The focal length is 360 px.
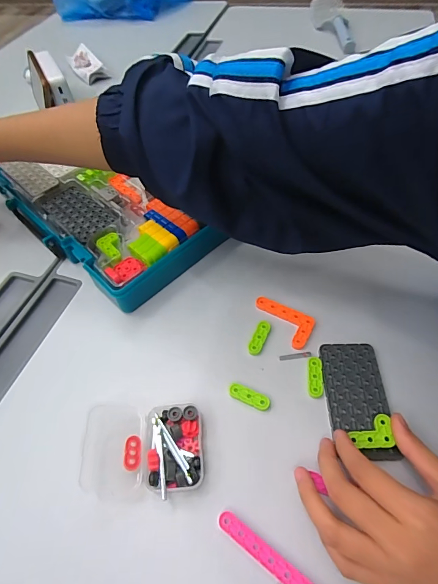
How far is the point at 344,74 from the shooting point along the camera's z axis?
214 millimetres

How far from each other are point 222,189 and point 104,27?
919 mm

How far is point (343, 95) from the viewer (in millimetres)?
214

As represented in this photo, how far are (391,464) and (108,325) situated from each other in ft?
0.94

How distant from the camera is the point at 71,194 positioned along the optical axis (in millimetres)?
454

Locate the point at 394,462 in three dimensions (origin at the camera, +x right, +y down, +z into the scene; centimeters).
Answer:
(13.9, 13.5, 28.7)

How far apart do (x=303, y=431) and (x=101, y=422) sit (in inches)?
6.55

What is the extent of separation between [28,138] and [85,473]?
0.30 metres

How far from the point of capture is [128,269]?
14.70 inches

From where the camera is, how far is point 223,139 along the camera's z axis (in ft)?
0.88

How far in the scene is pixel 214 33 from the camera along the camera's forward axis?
80.6 centimetres

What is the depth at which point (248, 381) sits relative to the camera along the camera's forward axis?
33.0cm

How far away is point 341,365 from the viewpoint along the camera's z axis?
1.089 ft

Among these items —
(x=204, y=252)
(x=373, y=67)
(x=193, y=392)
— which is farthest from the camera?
(x=204, y=252)

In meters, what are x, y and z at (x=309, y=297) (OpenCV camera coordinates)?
(0.095, 0.006, 0.381)

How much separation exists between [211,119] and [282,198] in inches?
3.18

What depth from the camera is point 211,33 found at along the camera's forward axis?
810 millimetres

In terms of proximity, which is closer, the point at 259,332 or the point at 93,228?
the point at 259,332

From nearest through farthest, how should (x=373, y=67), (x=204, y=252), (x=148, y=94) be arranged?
(x=373, y=67), (x=148, y=94), (x=204, y=252)

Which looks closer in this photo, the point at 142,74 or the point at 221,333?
the point at 142,74

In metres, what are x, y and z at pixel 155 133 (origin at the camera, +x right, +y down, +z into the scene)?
(-0.051, -0.125, 0.285)

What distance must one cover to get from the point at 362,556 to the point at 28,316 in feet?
1.21

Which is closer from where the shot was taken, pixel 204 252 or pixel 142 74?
pixel 142 74
